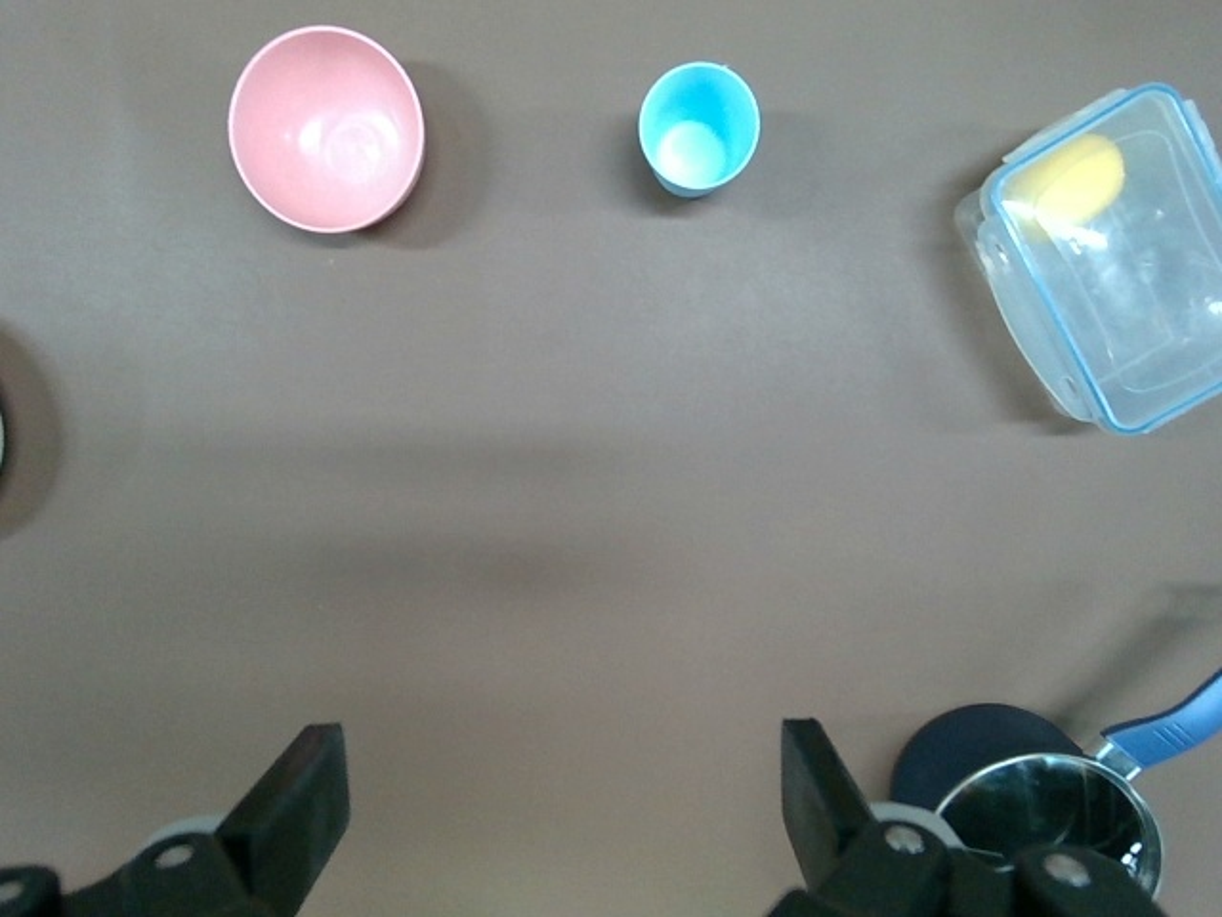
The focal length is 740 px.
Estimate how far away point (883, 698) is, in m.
0.60
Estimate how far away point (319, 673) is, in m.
0.61
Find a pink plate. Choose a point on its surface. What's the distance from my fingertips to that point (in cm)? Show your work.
Where the fingertips would meet: at (567, 730), depth ≈ 16.4 cm
Pink plate: at (325, 109), depth ≈ 53.5 cm
Ahead = object depth − fingertip depth = 53.5 − 16.4 = 37.1 cm
Right of the fingertips ≈ -20.1 cm
Down from the fingertips ≈ -31.7 cm
Distance = √(ahead² + right² + down²) = √(37.1² + (-20.1)² + (-31.7)²) = 52.8 cm
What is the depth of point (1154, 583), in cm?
57.4
